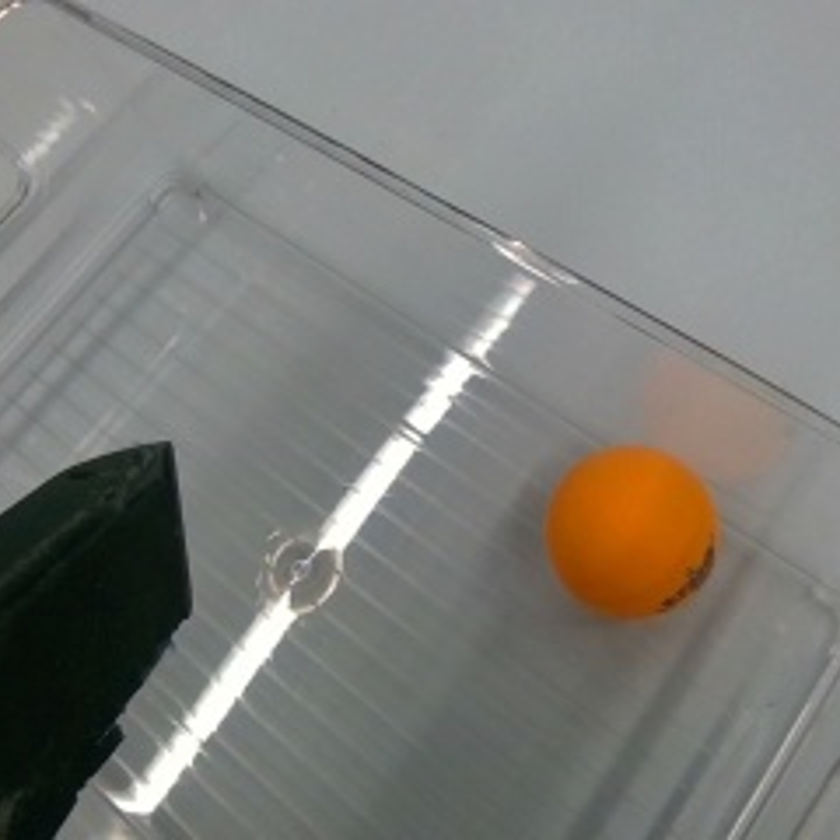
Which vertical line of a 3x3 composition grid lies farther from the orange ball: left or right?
Left
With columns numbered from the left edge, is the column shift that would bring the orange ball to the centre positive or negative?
Negative
